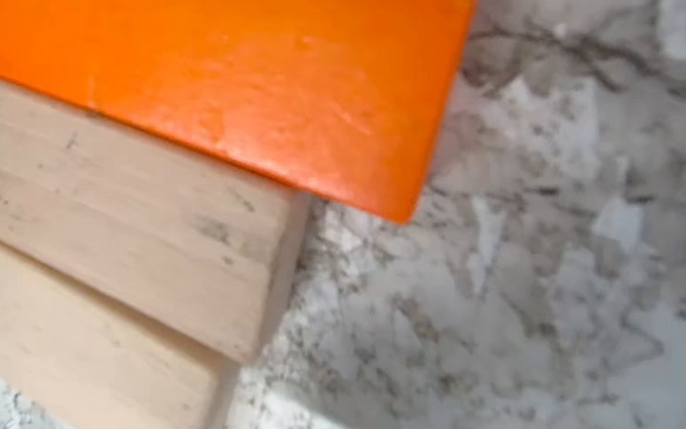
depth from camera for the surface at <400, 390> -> 0.105 m
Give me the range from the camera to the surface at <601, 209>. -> 0.086 m
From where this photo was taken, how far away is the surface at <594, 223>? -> 0.087 m
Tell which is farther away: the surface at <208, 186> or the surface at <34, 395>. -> the surface at <34, 395>
